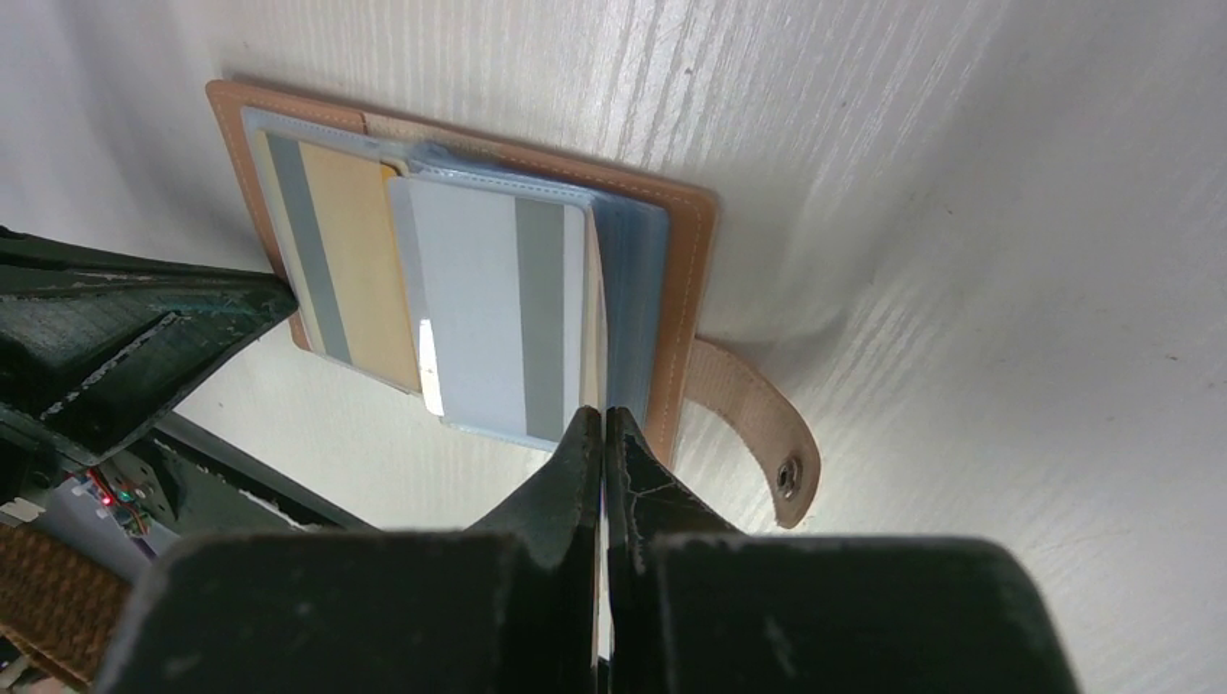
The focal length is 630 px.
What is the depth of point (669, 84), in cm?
13.8
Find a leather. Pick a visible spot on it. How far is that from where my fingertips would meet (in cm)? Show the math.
Where the fingertips would meet: at (603, 419), depth ≈ 15.0 cm
Leather: at (729, 389), depth ≈ 17.2 cm
Ahead = object depth − fingertip depth = 17.2 − 15.0 = 2.2 cm
Right of the fingertips ≈ 3.4 cm
Down from the fingertips ≈ -0.6 cm
Total distance = √(ahead² + right² + down²) = √(2.2² + 3.4² + (-0.6)²) = 4.1 cm
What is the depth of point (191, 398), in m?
0.330
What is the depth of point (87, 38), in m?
0.209
